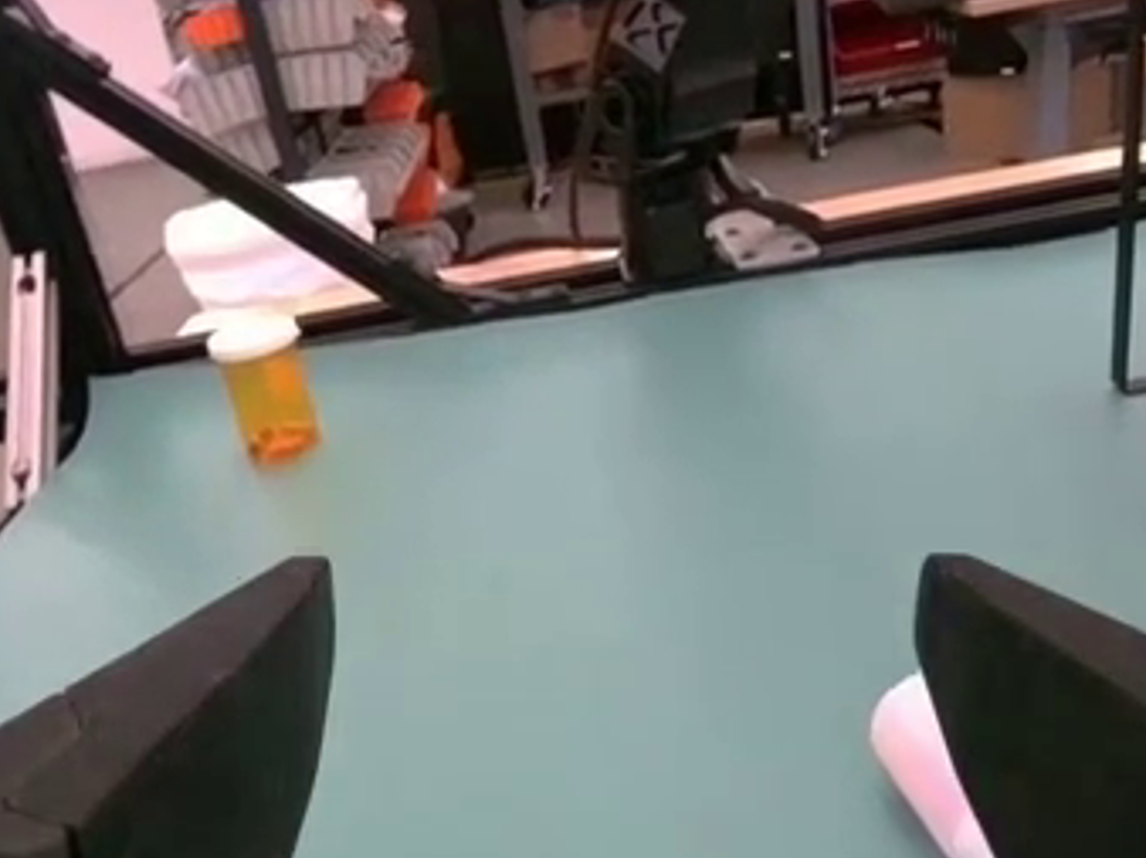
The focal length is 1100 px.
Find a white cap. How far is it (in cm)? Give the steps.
Pixel: (252, 334)
Edge pixels: (211, 335), (296, 335)
Apparent size = 296 - 211 = 85 px
Physical size ~ 4.5 cm
Depth = focal length * physical size / apparent size = 1100 * 4.5 / 85 = 58.2 cm
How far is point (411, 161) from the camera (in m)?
2.979
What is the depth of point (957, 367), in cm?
50.9
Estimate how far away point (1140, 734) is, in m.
0.073
